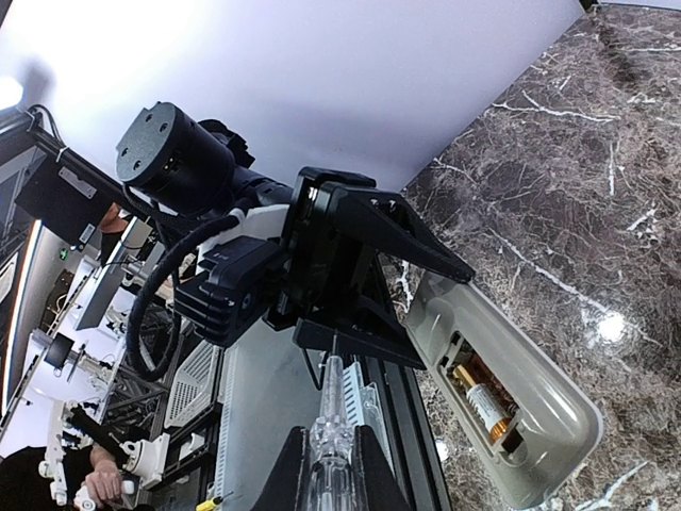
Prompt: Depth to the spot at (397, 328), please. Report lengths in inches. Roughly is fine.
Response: About 8in.

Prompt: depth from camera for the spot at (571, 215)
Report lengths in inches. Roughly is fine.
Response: About 14in.

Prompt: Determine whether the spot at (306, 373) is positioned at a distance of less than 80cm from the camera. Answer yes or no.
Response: Yes.

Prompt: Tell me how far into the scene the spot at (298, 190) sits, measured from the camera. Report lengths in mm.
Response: About 196mm.

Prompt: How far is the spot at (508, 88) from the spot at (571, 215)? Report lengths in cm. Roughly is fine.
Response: About 37cm.

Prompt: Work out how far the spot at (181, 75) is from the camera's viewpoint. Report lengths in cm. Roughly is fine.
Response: About 58cm.

